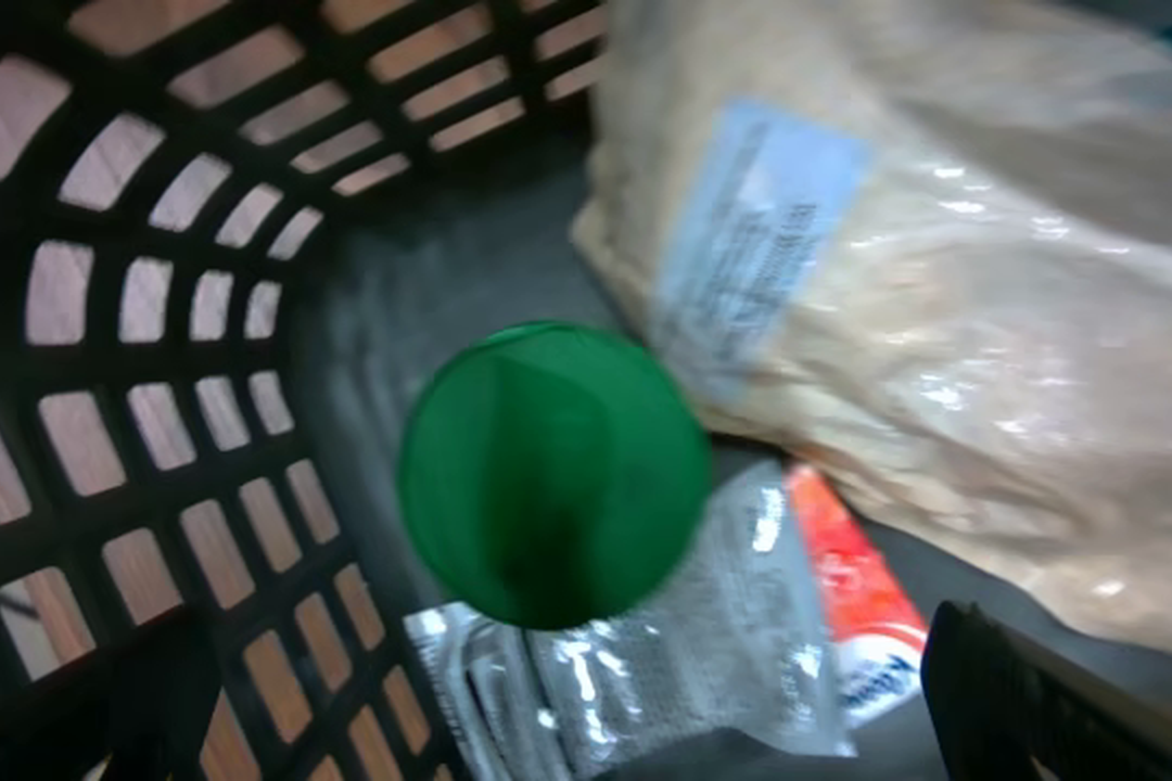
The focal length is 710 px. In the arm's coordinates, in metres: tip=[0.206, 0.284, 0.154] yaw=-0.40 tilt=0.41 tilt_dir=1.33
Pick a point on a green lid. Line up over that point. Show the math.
Green lid: at (556, 480)
Spot straight below the gripper: (586, 540)
Offset right in the picture: about -0.006 m
Offset up in the picture: about 0.013 m
Picture right, in the arm's axes = (cos(yaw), sin(yaw)) = (cos(-0.40), sin(-0.40)) = (0.921, -0.389)
Picture up, in the arm's axes = (-sin(yaw), cos(yaw)) = (0.389, 0.921)
Move = offset right * picture right + offset up * picture up = -0.006 * (0.921, -0.389) + 0.013 * (0.389, 0.921) = (0.000, 0.014) m
Goal = tip + move = (0.206, 0.284) + (0.000, 0.014) = (0.206, 0.298) m
Distance to move = sqrt(0.000^2 + 0.014^2) = 0.014 m
Lined up already (within 0.02 m)? 0.014 < 0.02, so yes
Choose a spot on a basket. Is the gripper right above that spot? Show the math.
Basket: at (146, 152)
Spot straight below the gripper: (586, 540)
Offset right in the picture: about -0.090 m
Offset up in the picture: about 0.078 m
Picture right, in the arm's axes = (cos(yaw), sin(yaw)) = (cos(-0.40), sin(-0.40)) = (0.921, -0.389)
Picture up, in the arm's axes = (-sin(yaw), cos(yaw)) = (0.389, 0.921)
Move = offset right * picture right + offset up * picture up = -0.090 * (0.921, -0.389) + 0.078 * (0.389, 0.921) = (-0.053, 0.107) m
Goal = tip + move = (0.206, 0.284) + (-0.053, 0.107) = (0.153, 0.391) m
Distance to move = sqrt((-0.053)^2 + 0.107^2) = 0.119 m
Lined up (within 0.02 m)? 0.119 >= 0.02, so no
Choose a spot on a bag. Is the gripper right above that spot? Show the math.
Bag: at (923, 226)
Spot straight below the gripper: (586, 540)
Offset right in the picture: about 0.070 m
Offset up in the picture: about 0.068 m
Picture right, in the arm's axes = (cos(yaw), sin(yaw)) = (cos(-0.40), sin(-0.40)) = (0.921, -0.389)
Picture up, in the arm's axes = (-sin(yaw), cos(yaw)) = (0.389, 0.921)
Move = offset right * picture right + offset up * picture up = 0.070 * (0.921, -0.389) + 0.068 * (0.389, 0.921) = (0.091, 0.035) m
Goal = tip + move = (0.206, 0.284) + (0.091, 0.035) = (0.297, 0.319) m
Distance to move = sqrt(0.091^2 + 0.035^2) = 0.097 m
Lined up (within 0.02 m)? 0.097 >= 0.02, so no
